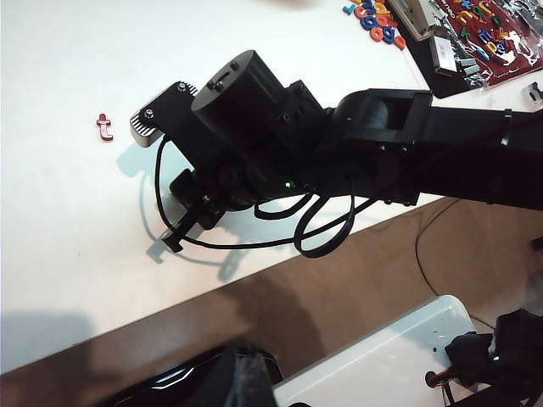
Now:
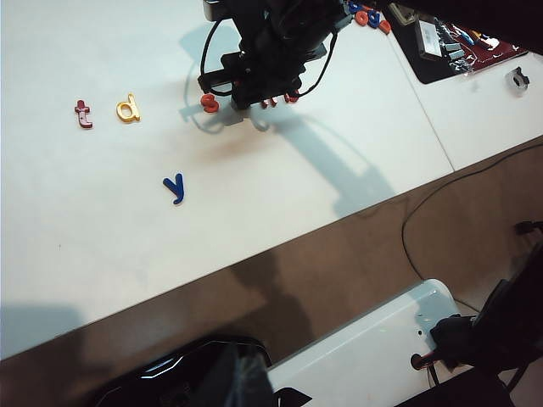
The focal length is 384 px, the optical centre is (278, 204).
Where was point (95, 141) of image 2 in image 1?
[115, 153]
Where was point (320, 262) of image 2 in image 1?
[332, 275]
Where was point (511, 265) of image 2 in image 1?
[528, 281]
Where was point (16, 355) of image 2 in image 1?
[32, 364]
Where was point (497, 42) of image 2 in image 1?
[513, 58]
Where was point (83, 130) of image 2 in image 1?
[104, 142]
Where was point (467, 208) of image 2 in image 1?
[482, 222]
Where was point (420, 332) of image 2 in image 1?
[435, 349]
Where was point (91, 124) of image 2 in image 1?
[111, 136]
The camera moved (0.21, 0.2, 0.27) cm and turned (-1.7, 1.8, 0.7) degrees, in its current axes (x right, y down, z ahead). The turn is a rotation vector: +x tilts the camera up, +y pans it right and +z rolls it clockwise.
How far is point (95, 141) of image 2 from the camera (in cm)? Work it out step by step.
Same point in image 1: (115, 153)
Lens distortion: small
Without the rotation = (115, 153) rotated by (1.7, -1.8, -0.7) degrees = (99, 143)
Disparity in x = 99 - 95 = 4 px, too small to triangulate
Depth by eye ≈ 42.7 cm
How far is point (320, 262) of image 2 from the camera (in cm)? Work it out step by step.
Same point in image 1: (332, 275)
Lens distortion: small
Without the rotation = (332, 275) rotated by (1.7, -1.8, -0.7) degrees = (320, 262)
Disparity in x = 320 - 320 = 0 px, too small to triangulate
Depth by eye ≈ 133.4 cm
